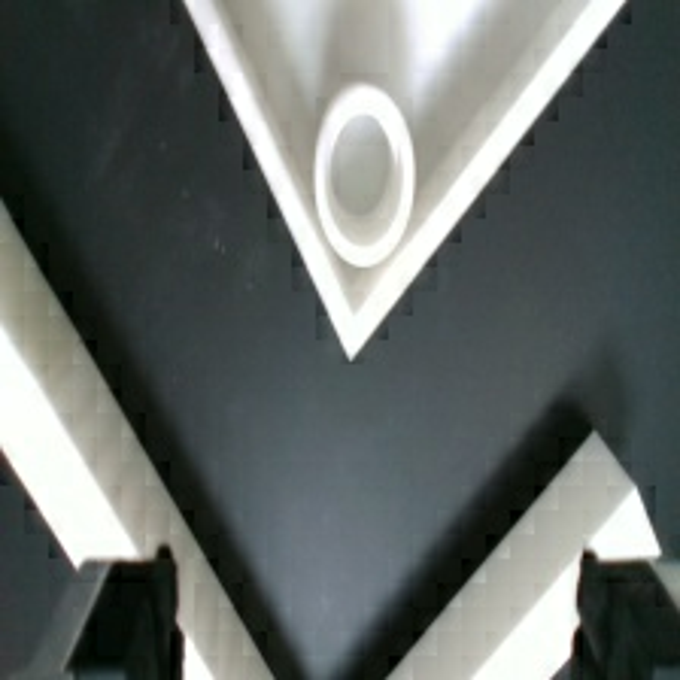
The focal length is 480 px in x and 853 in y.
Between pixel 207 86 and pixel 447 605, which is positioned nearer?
pixel 207 86

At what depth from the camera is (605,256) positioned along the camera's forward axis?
0.18 meters

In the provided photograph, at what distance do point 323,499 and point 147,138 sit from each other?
4.00 inches

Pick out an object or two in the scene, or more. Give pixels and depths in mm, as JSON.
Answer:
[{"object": "round socket", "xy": [365, 168], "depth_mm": 172}]

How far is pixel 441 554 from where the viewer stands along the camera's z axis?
0.663 ft

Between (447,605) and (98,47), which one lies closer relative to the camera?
(98,47)

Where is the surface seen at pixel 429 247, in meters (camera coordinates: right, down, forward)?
(0.026, -0.015, 0.148)

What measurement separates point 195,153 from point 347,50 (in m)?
0.06

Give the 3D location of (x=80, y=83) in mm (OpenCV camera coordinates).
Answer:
(-92, -49, 168)

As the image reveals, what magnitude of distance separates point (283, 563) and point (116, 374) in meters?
0.08

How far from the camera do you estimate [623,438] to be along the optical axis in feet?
0.65

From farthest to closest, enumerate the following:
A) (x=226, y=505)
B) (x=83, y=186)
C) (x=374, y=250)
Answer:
1. (x=226, y=505)
2. (x=83, y=186)
3. (x=374, y=250)

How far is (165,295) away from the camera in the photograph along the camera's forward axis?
180mm

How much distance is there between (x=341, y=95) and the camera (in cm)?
14.3

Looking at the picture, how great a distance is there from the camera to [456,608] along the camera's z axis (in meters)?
0.20

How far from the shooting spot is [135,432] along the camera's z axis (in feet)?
0.62

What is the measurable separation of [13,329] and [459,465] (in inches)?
6.41

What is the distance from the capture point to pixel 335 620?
0.20 m
